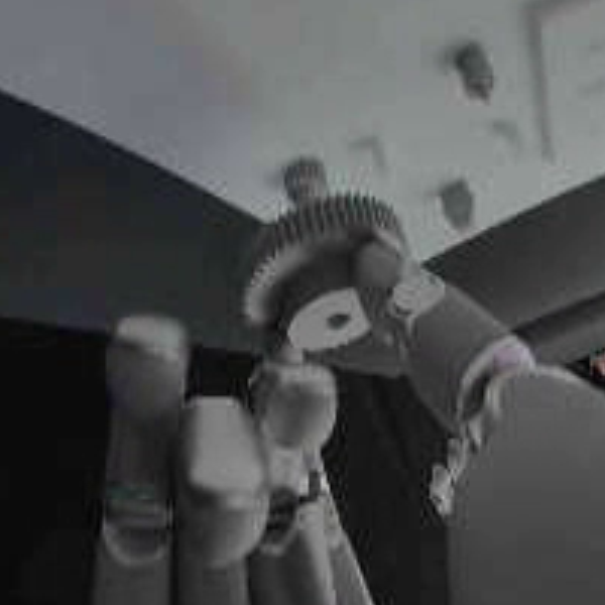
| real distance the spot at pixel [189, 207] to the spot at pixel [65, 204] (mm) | 64 |
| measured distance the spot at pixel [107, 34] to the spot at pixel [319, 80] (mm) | 82 |
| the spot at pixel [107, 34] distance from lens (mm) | 124 |
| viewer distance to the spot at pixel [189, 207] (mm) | 218 |
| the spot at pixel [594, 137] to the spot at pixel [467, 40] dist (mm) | 123 |
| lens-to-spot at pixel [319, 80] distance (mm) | 163 |
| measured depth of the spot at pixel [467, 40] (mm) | 152 |
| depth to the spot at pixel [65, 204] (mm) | 187 |
